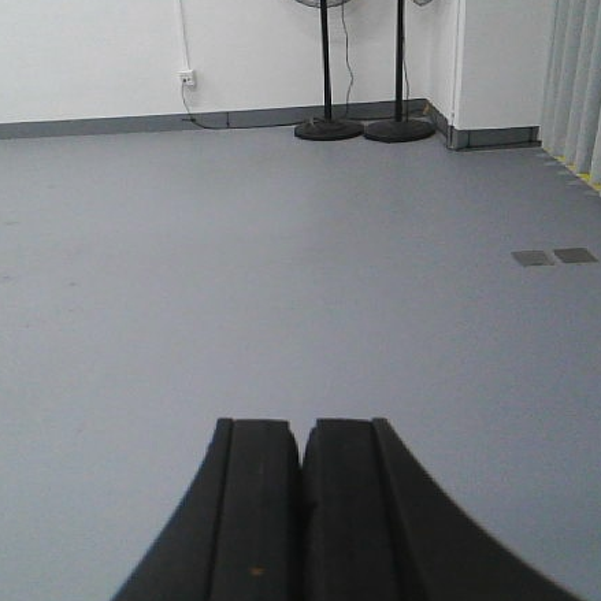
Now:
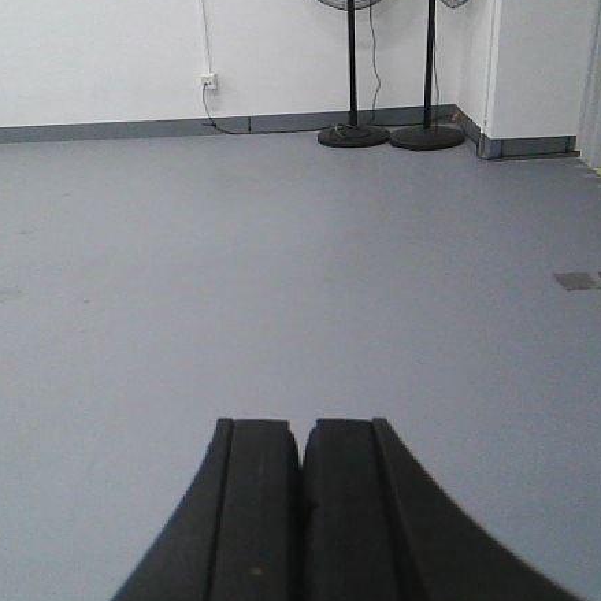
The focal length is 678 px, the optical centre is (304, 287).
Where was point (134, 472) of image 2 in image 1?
[122, 433]
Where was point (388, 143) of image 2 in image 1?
[361, 135]
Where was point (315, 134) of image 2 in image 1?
[292, 128]
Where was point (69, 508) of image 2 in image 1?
[62, 465]
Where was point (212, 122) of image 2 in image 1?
[191, 117]
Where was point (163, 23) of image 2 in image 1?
[142, 22]
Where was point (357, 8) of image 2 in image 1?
[330, 6]
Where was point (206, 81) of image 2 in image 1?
[184, 77]
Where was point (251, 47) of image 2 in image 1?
[228, 44]
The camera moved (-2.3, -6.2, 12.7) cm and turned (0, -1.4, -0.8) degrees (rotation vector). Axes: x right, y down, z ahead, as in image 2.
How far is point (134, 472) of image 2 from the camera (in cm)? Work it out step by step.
Match in image 1: (122, 433)
Lens distortion: small
Corrected for the turn = (122, 433) rotated by (0, 1.4, 0.8) degrees = (138, 430)
Shift in y = 430 - 472 = -42 px
Pixels from centre = 430 - 287 = 143 px
Depth = (focal length * move down - pixels from centre * move ahead) / shift = (678 * (-6.2) - 143 * 12.7) / (-42) = (-4203.6 - 1816.1) / (-42) = -6019.7 / (-42) = 143.3 cm
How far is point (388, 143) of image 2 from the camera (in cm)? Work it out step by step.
Match in image 1: (361, 135)
Lens distortion: small
Corrected for the turn = (361, 135) rotated by (0, 1.4, 0.8) degrees = (380, 136)
Shift in x = 380 - 388 = -8 px, too small to triangulate
Depth ~ 348.7 cm
